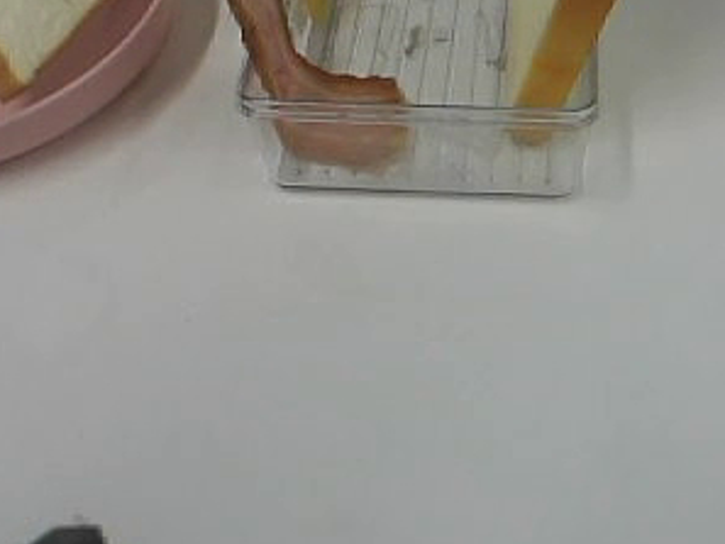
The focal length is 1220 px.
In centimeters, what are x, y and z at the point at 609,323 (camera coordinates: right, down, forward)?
(8.6, 1.8, 42.3)

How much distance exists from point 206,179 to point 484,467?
17.0cm

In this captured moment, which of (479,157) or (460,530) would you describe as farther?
(479,157)

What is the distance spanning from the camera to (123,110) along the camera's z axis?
0.51 meters

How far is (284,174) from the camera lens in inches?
18.66

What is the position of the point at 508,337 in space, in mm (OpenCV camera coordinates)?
(51, 23, 423)

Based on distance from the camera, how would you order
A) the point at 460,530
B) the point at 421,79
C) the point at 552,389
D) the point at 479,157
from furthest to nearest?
the point at 421,79, the point at 479,157, the point at 552,389, the point at 460,530

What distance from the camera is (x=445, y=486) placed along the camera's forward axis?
38.8 centimetres

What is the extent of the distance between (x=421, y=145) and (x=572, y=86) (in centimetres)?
6.0

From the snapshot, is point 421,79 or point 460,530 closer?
point 460,530

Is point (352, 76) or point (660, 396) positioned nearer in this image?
point (660, 396)

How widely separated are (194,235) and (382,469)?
0.13 metres

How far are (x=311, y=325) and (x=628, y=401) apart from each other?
0.11 meters

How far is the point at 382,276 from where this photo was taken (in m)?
0.45

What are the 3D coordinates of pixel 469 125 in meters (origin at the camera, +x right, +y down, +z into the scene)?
(0.039, -0.053, 0.443)

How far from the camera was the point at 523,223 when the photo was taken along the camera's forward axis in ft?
1.50

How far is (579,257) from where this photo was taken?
443 millimetres

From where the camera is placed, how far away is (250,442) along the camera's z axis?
406mm

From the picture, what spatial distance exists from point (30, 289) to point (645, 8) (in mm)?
283

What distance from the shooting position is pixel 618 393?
404 millimetres

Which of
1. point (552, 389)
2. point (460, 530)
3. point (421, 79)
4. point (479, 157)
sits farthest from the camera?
point (421, 79)

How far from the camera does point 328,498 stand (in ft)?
1.28

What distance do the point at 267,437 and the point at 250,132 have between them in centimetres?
14.6
